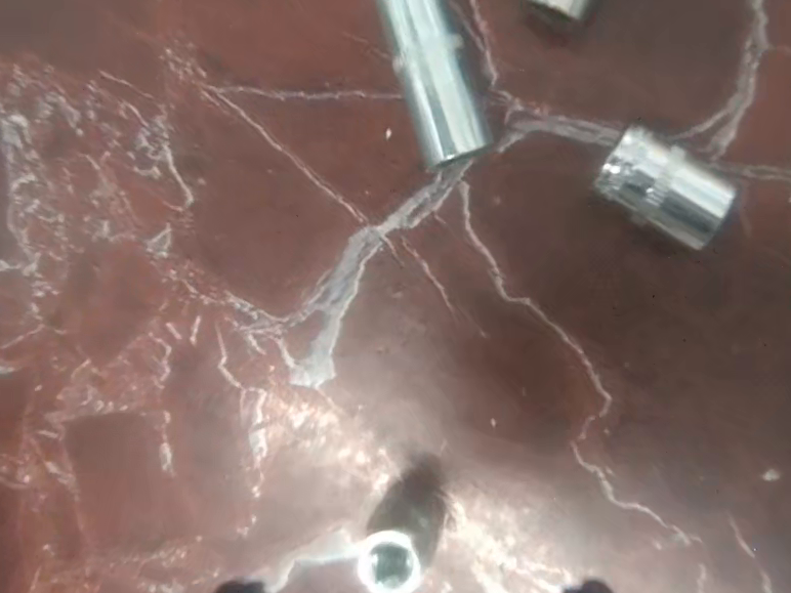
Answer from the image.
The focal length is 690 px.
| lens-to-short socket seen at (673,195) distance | 14 cm |
